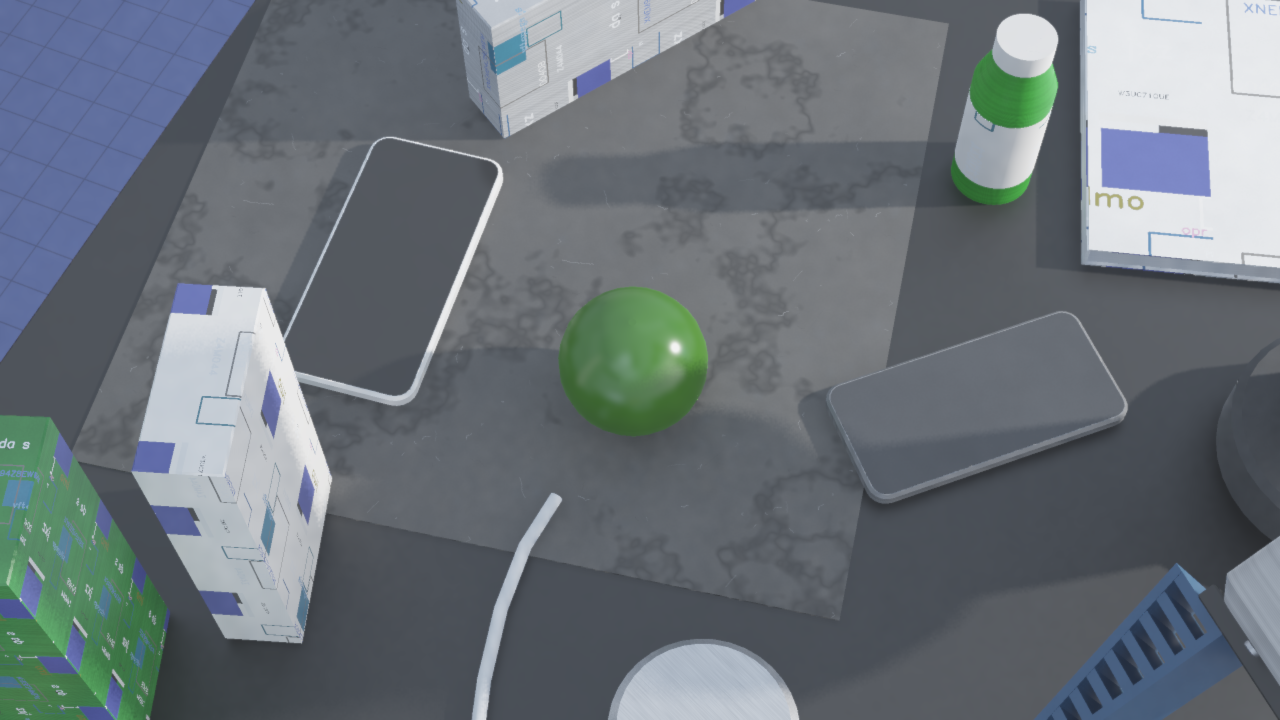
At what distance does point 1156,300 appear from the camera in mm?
926

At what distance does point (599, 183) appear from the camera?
96.6 cm

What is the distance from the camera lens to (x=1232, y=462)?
854 mm

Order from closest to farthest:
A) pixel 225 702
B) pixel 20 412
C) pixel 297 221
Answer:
1. pixel 225 702
2. pixel 20 412
3. pixel 297 221

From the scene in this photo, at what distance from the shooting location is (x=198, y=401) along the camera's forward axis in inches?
27.45

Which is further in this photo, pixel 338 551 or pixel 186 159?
pixel 186 159

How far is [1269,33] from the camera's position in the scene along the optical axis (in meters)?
1.00

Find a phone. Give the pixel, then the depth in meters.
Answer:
(974, 406), 0.884 meters

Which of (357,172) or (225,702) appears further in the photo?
(357,172)

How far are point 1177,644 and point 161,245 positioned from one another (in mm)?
621

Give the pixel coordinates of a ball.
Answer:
(633, 361)

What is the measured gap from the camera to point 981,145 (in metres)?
0.92

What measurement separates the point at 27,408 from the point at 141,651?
17.0 cm

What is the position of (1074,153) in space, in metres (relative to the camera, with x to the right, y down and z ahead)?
(0.240, -0.114, 0.975)

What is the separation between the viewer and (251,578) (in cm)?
76.7

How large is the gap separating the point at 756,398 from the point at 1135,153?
25.5cm

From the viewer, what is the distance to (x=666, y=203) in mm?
959

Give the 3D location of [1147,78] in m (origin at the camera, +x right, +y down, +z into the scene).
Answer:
(0.283, -0.157, 0.983)

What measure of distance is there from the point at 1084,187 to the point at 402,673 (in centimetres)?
44.4
